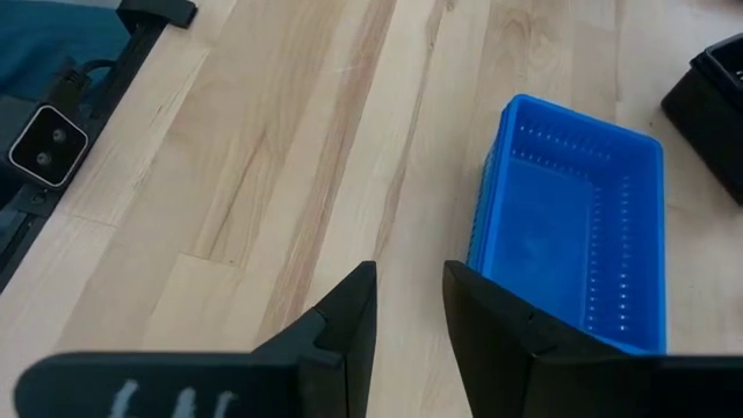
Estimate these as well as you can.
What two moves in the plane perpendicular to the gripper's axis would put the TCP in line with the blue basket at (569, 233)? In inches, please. You'd move 5.8 inches right and 2.7 inches down.
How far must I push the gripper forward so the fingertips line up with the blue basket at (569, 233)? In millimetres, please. About 180 millimetres.
